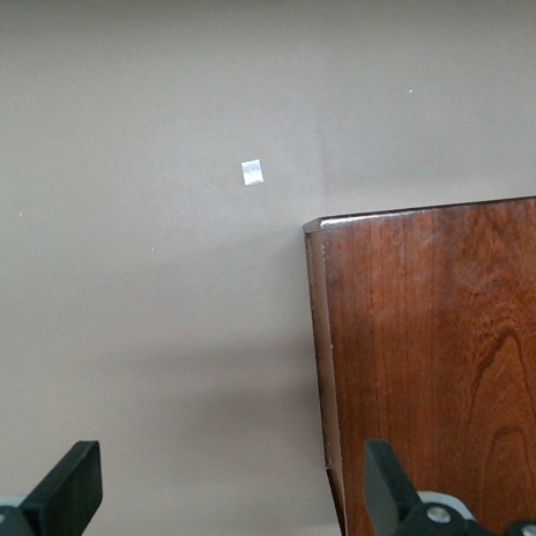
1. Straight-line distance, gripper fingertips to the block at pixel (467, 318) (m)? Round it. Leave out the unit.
0.30
